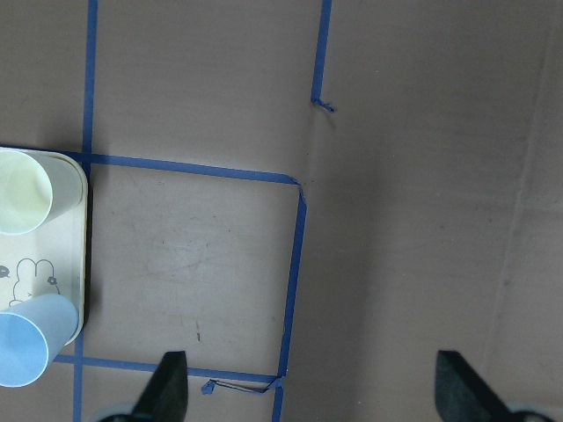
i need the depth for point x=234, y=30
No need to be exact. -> The camera is 17 inches from point x=234, y=30.
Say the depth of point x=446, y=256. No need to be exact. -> 18 inches or so.
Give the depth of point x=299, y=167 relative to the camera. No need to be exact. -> Looks like 18 inches.
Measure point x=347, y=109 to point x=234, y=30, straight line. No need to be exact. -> About 6 inches, straight-line.
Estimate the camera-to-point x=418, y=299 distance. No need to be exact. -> About 19 inches from the camera.
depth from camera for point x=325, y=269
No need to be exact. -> Point x=325, y=269 sits about 18 inches away.
